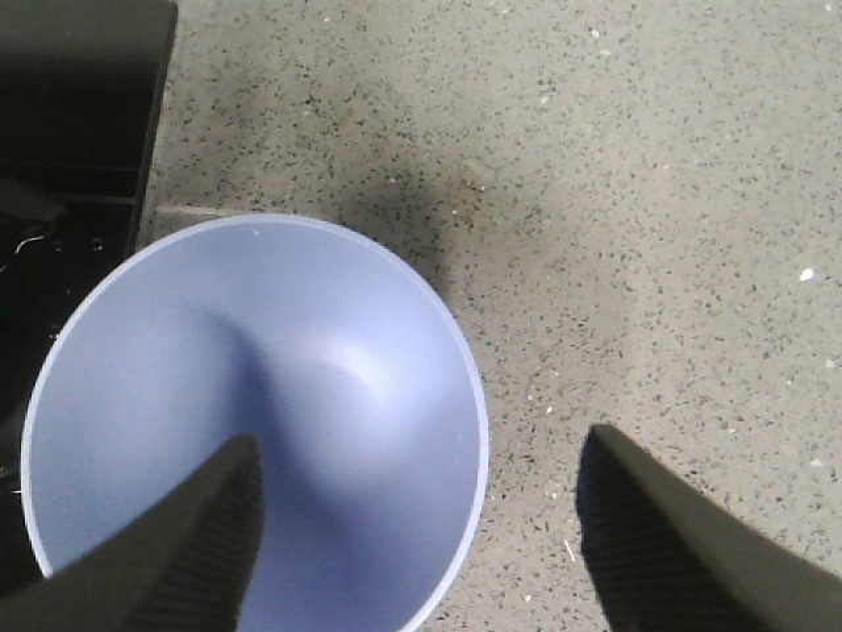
Query: In which direction and by how much should the end effector translate sideways to align with the light-blue bowl @ column 279, row 328?
a: left 57 millimetres
b: right 57 millimetres
Result: a
Query: Given the gripper's current pointing direction, how far ahead of the fingertips is the light-blue bowl @ column 279, row 328?
a: 71 millimetres
b: 138 millimetres
Result: b
